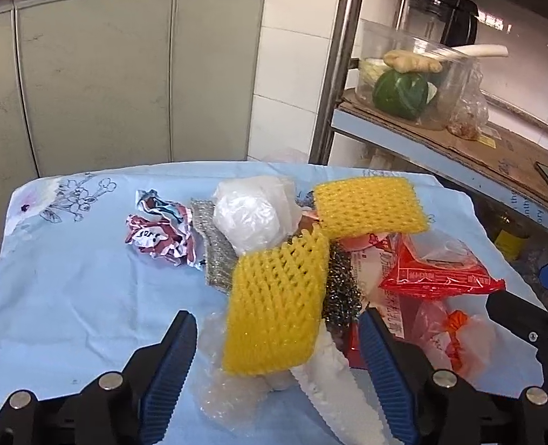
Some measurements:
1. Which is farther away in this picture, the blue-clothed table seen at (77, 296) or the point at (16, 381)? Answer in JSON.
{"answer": "blue-clothed table seen at (77, 296)"}
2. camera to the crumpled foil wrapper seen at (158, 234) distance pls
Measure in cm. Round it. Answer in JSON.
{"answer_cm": 23}
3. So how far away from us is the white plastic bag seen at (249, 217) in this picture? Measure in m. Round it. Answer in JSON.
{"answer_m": 0.21}
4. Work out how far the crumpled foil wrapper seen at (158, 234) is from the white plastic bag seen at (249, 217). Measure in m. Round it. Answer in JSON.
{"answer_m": 0.07}
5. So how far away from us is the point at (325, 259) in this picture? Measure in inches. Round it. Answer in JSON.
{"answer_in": 7}
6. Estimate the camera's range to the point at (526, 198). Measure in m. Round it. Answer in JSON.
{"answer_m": 0.42}
